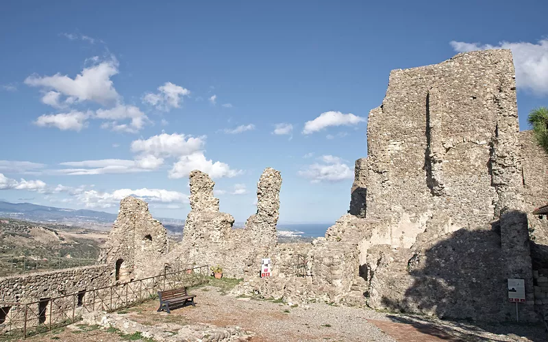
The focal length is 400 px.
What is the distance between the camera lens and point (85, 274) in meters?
21.5

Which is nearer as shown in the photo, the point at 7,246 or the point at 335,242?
the point at 335,242

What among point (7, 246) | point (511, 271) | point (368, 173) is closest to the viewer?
point (511, 271)

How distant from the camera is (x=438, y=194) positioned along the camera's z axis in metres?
22.8

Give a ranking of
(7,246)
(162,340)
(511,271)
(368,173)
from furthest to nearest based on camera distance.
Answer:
(7,246) → (368,173) → (511,271) → (162,340)

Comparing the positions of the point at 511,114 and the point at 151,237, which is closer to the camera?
the point at 511,114

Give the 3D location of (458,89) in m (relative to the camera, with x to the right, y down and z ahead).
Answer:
(10.62, -4.67, 23.17)

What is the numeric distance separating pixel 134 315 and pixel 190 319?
6.97ft

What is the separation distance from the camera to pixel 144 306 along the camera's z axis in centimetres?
1623

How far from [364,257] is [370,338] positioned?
8.50 metres

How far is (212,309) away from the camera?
15.8 m

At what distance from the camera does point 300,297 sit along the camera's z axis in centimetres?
1725

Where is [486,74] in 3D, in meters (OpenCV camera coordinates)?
(11.85, -5.38, 22.52)

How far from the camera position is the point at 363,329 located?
12.9m

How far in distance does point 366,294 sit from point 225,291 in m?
6.87

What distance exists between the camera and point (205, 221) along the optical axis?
25.5 m

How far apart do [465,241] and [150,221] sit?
62.3 ft

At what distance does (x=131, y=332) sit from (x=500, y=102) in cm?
2097

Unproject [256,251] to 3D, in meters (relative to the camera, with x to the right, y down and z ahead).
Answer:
(-0.89, 4.12, 20.59)

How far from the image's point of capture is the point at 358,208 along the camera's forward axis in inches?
1252

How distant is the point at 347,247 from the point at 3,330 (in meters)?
14.8

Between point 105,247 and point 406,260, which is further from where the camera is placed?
point 105,247

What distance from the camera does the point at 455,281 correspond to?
1522 cm
